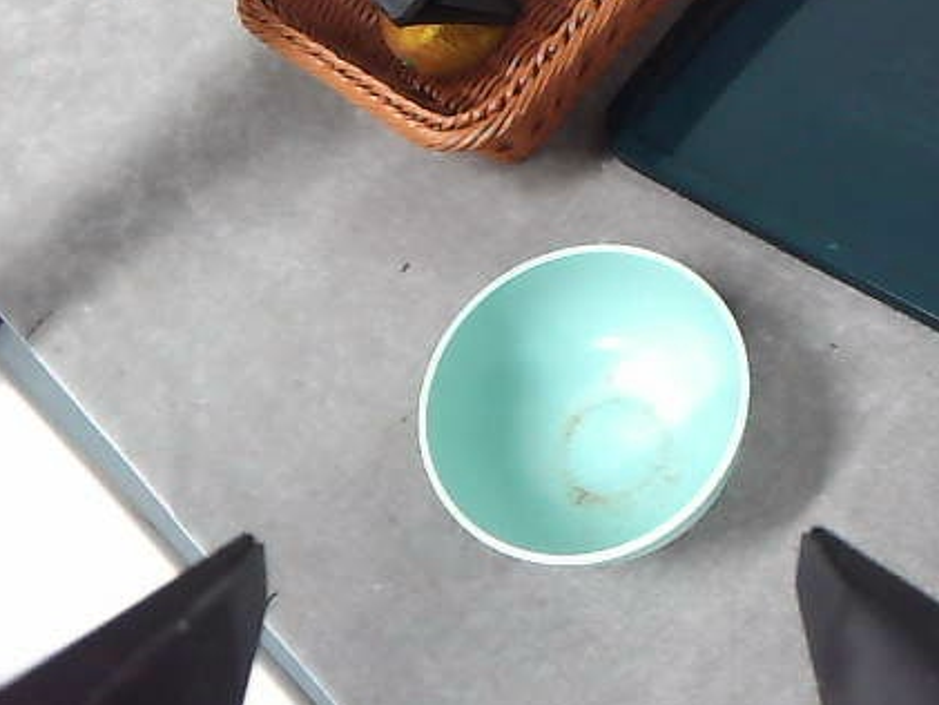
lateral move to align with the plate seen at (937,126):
6.5 in right
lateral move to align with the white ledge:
9.6 in left
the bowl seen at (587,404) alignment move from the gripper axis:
0.9 in right; 4.2 in down
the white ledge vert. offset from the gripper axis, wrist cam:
8.0 in down
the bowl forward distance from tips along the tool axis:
10.4 in
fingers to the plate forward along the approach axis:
12.0 in
